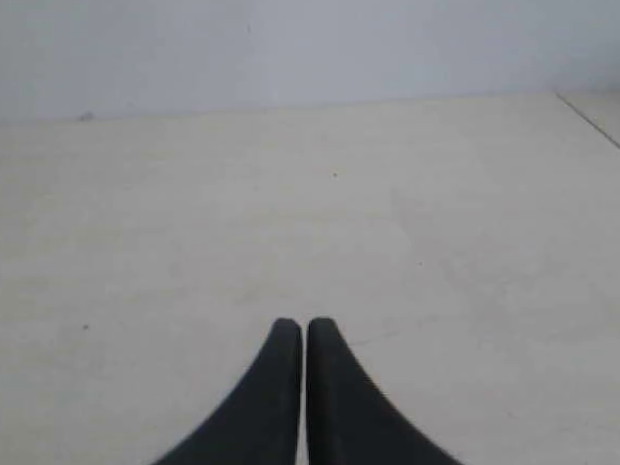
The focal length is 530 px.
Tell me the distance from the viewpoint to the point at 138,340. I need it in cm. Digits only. 34.6
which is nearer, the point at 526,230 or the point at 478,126 point at 526,230
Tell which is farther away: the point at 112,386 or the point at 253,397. point at 112,386
